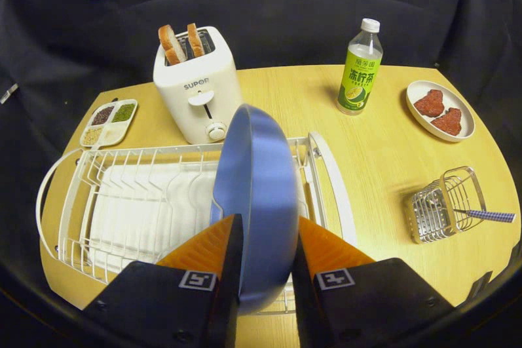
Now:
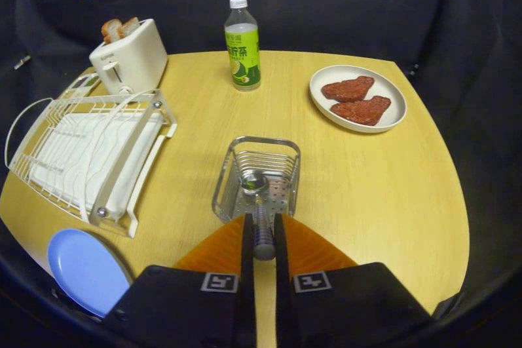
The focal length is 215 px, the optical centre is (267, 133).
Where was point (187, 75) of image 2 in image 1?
[272, 99]
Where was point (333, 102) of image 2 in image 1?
[429, 118]
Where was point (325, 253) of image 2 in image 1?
on the gripper
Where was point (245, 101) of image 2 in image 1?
[361, 126]
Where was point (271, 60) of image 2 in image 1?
hidden
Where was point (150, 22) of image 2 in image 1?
[214, 31]
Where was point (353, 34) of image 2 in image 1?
[399, 44]
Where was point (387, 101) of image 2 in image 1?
[458, 111]
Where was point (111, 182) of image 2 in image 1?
hidden
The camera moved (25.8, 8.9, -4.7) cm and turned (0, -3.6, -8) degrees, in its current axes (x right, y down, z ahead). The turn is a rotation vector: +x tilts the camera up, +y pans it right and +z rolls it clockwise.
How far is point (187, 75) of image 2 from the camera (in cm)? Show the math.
Same point in image 1: (272, 99)
Lens distortion: too large to triangulate
Estimated depth ≈ 50.0 cm
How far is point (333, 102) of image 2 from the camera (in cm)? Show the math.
Same point in image 1: (429, 118)
Lens distortion: too large to triangulate
Estimated depth ≈ 41.2 cm
